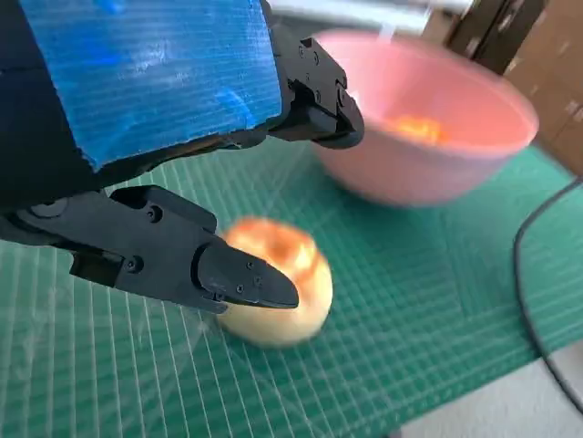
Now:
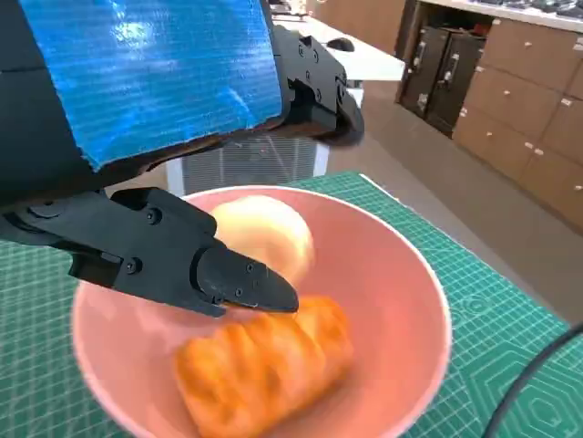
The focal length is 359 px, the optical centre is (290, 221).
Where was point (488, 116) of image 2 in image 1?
[539, 70]
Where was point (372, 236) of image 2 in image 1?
[473, 90]
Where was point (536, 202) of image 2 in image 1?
[565, 165]
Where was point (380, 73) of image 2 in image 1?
out of view
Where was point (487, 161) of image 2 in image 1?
hidden
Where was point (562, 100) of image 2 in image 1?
out of view
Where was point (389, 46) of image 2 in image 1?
out of view
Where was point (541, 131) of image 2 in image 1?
out of view
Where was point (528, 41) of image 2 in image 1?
out of view
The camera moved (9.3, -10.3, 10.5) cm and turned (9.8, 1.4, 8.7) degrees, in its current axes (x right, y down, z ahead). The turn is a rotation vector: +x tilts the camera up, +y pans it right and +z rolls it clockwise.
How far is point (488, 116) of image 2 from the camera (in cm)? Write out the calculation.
Match in image 1: (539, 70)
Lens distortion: small
Without the rotation = (539, 70) rotated by (-9.8, -1.4, -8.7) degrees = (492, 108)
Parallax in y = 108 − 116 = -8 px, too small to triangulate
Depth ≈ 258.9 cm
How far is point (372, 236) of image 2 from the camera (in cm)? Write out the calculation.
Match in image 1: (473, 90)
Lens distortion: small
Without the rotation = (473, 90) rotated by (-9.8, -1.4, -8.7) degrees = (437, 133)
Parallax in y = 133 − 236 = -103 px
Pixels from centre = 133 − 221 = -88 px
Depth = (focal length × move down − pixels from centre × move ahead) / parallax = (359 × (-10.3) − (-88) × 10.5) / (-103) = (-3697.7 − (-924)) / (-103) = -2773.7 / (-103) = 26.9 cm
